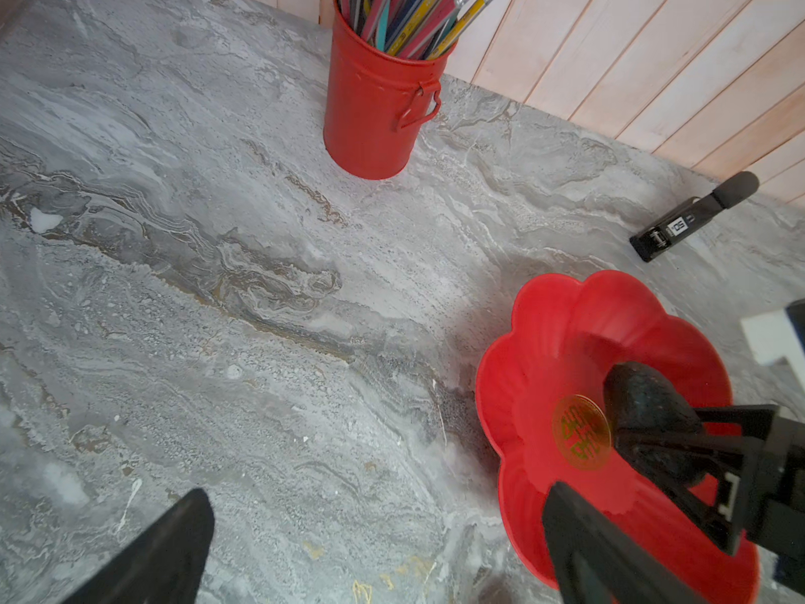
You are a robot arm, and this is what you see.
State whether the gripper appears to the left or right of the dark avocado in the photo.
left

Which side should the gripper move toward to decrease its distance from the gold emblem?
right

